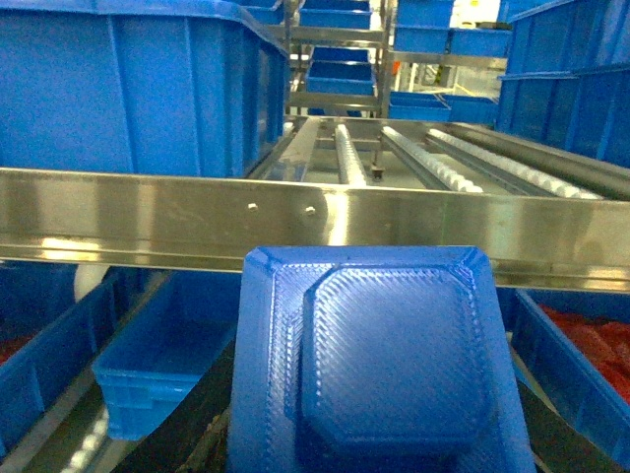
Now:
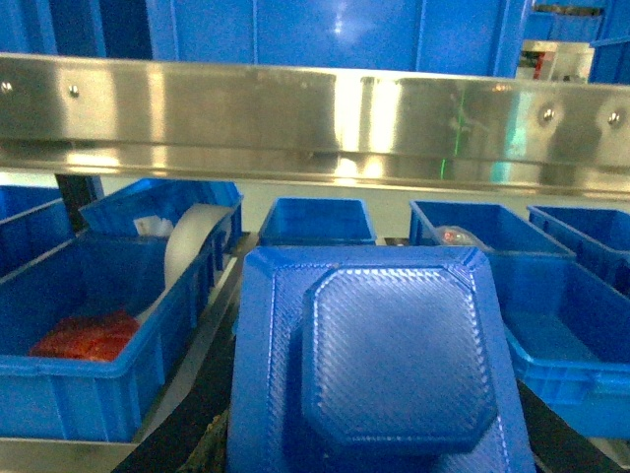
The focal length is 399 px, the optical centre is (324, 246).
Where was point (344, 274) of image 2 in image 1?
moved
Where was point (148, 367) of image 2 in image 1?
[17, 397]
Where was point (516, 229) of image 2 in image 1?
hidden
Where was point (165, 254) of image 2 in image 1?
[75, 280]
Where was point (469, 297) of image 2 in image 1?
moved
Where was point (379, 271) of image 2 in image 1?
moved
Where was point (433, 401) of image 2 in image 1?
on the gripper
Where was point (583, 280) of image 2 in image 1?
hidden
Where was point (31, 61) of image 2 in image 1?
out of view
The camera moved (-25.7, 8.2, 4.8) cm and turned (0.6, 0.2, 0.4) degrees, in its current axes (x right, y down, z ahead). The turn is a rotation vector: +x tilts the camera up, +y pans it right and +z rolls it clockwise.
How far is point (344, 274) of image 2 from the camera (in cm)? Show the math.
Same point in image 1: it moved, so can't triangulate
Estimated depth ≈ 6.4 cm
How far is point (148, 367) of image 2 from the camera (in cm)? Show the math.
Same point in image 1: (17, 397)
Lens distortion: small
Without the rotation = (17, 397) rotated by (-0.6, -0.2, -0.4) degrees = (15, 404)
Parallax in x = 15 - 148 = -133 px
Pixels from centre = 15 - 324 = -309 px
Depth = (focal length * move right - pixels from centre * move ahead) / parallax = (399 * (-25.7) - (-309) * 4.8) / (-133) = (-10254.3 - (-1483.2)) / (-133) = -8771.1 / (-133) = 65.9 cm
